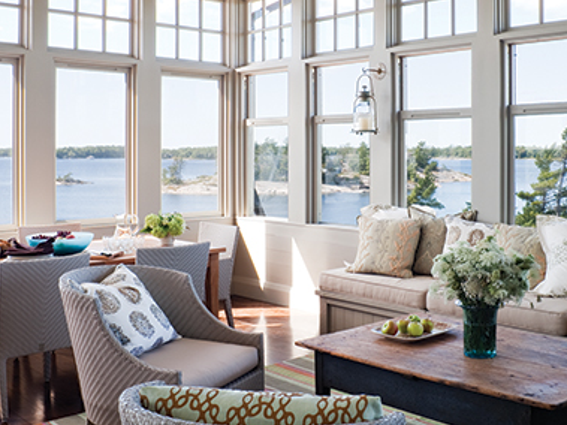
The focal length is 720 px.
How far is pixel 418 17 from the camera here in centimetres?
584

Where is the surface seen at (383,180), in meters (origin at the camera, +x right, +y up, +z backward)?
(0.85, 0.27, -6.06)

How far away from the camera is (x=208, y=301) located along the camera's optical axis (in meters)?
5.32

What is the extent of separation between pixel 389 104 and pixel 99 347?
3.58 meters

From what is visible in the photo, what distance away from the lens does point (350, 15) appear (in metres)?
6.38

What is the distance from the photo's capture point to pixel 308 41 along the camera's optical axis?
264 inches

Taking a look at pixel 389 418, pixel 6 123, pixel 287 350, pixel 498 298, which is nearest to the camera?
pixel 389 418

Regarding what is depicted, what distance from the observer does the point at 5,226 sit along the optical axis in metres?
6.24

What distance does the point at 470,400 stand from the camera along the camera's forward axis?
9.38 ft

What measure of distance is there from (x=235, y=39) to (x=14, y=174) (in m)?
2.54

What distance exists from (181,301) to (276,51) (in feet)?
12.8

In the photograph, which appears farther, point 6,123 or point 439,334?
point 6,123

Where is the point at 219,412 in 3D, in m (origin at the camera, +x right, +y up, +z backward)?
(-0.15, -0.48, -1.78)

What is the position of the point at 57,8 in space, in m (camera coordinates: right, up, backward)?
(-1.95, 1.78, -6.43)

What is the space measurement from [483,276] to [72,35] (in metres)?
4.77

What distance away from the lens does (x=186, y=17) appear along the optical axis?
23.6 ft

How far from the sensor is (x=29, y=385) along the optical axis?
4.70m

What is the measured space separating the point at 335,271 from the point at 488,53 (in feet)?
6.59

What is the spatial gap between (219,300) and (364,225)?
124 centimetres

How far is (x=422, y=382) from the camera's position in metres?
3.04

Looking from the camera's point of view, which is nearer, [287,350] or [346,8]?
[287,350]

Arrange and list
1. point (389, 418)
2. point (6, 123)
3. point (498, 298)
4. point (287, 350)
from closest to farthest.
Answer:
point (389, 418) → point (498, 298) → point (287, 350) → point (6, 123)

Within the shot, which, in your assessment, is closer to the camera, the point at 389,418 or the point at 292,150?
the point at 389,418
